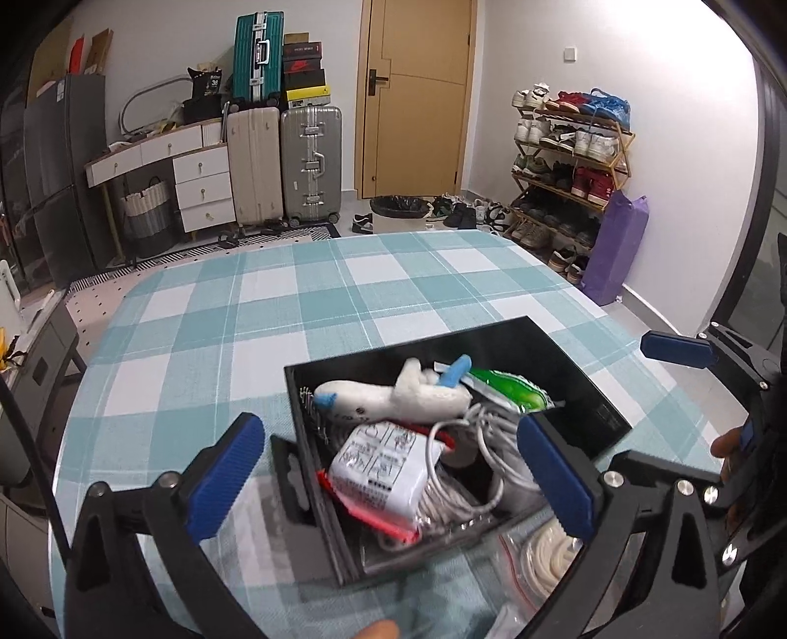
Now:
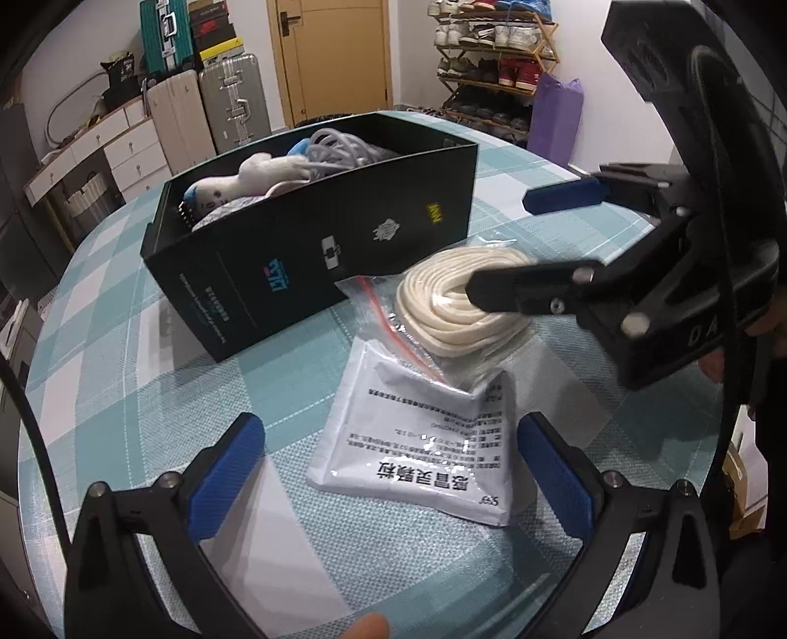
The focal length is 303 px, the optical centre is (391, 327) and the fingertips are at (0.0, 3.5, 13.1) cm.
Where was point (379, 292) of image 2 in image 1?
[511, 547]
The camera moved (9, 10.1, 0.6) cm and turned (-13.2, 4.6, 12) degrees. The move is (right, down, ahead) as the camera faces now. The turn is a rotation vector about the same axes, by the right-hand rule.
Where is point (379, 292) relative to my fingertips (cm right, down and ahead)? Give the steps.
In image 1: (511, 547)
Lens distortion: too large to triangulate
Depth ≈ 16.2 cm
Right of the camera = (x - centre x) × depth / focal length = (379 - 391) × 16.2 / 303 = -0.6 cm
Down from the camera = (y - centre y) × depth / focal length = (292 - 327) × 16.2 / 303 = -1.9 cm
From the fingertips = (right, down, depth) - fingertips = (-0.6, -1.9, 16.2) - (0.0, 3.5, 13.1) = (-0.6, -5.4, 3.1) cm
Is that point where the fingertips would close? no
